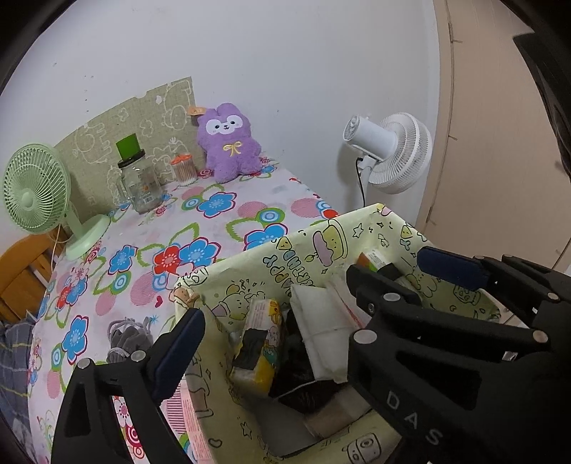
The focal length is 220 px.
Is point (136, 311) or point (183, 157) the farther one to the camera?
point (183, 157)

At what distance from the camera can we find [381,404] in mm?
48

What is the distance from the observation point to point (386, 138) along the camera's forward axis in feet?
1.818

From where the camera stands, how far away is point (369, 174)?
2.168 ft

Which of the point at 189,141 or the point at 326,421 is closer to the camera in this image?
the point at 326,421

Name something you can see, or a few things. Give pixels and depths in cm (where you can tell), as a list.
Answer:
- cotton-swab tub [183, 170]: 48.4 cm
- pale yellow cartoon-print storage box [271, 250]: 16.7 cm
- yellow tissue pack [257, 346]: 14.5 cm
- green desk fan [39, 192]
- grey drawstring pouch [128, 337]: 18.7 cm
- purple plush bunny [228, 142]: 45.4 cm

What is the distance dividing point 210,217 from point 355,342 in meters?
0.377

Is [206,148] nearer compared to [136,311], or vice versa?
[136,311]

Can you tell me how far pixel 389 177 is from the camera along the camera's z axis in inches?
23.21

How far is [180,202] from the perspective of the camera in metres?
0.450

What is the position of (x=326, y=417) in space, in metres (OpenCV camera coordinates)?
(0.030, 0.129, 0.131)

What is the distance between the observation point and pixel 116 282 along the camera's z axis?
11.36 inches

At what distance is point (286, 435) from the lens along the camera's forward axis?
132 millimetres

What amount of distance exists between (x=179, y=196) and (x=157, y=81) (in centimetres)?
33.5

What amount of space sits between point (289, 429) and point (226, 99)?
0.680 meters

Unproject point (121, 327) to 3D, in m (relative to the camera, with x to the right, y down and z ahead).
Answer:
(-0.202, 0.095, 0.197)

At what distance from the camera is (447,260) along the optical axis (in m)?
0.112

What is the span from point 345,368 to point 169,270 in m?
0.280
